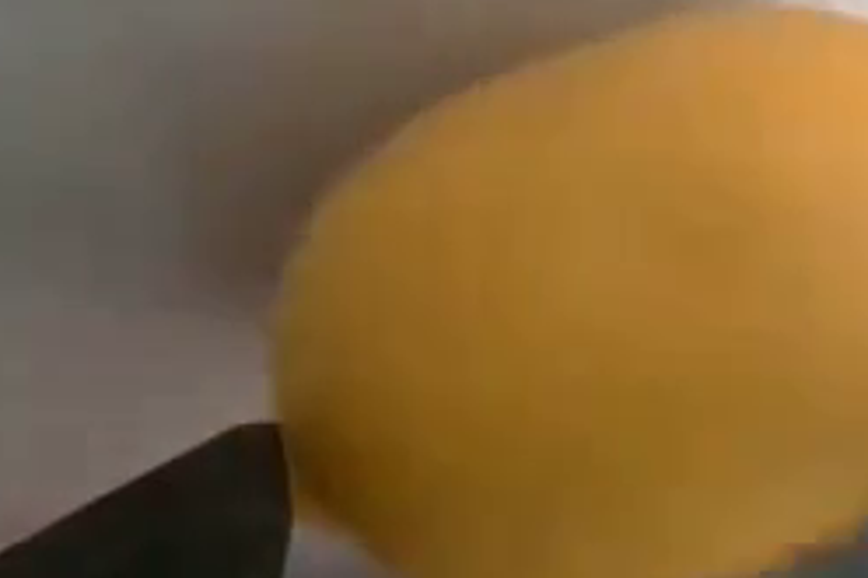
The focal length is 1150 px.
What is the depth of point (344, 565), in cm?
18.4
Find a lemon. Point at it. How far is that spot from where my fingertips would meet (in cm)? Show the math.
Where the fingertips would meet: pixel (651, 478), depth ~ 10.9 cm
Lemon: pixel (677, 313), depth ~ 10.0 cm
Forward = object depth - fingertip depth = 10.0 - 10.9 = -0.9 cm
Right of the fingertips ~ 0.1 cm
Down from the fingertips ~ -1.6 cm
Straight-line distance = sqrt(forward**2 + right**2 + down**2) = sqrt((-0.9)**2 + 0.1**2 + (-1.6)**2) = 1.8 cm
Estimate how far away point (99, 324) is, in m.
0.140
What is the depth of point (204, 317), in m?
0.145
